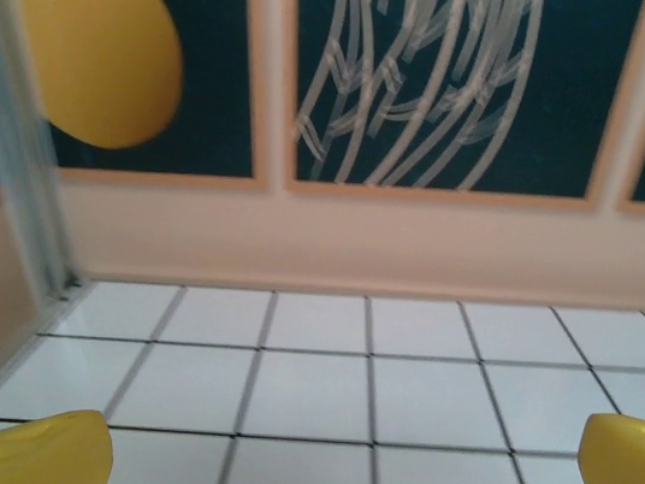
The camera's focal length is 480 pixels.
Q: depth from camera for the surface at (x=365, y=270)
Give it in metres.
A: 0.54 metres, roughly.
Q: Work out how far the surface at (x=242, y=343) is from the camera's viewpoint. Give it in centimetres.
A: Depth: 44 centimetres.
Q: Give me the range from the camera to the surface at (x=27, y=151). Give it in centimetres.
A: Approximately 49 centimetres.
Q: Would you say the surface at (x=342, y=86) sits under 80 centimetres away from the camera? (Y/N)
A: Y
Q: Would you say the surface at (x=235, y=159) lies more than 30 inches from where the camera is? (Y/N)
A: N
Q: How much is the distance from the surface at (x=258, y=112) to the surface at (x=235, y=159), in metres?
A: About 0.06 metres apart.
